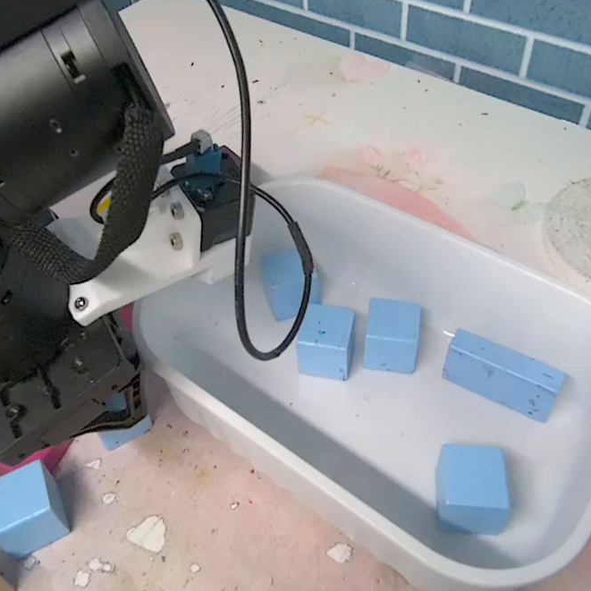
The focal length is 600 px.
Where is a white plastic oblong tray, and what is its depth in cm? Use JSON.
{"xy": [348, 443], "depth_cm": 34.4}
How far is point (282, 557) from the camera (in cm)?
30.8
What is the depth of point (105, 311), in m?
0.240
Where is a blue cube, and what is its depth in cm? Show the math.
Pixel: (473, 498)
Opposite edges: (435, 489), (508, 489)
Apparent size = 508 - 435 = 73 px
Real size ≈ 3.4 cm
Depth = focal length · real size / apparent size = 600 · 3.4 / 73 = 27.9 cm
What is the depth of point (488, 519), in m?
0.292
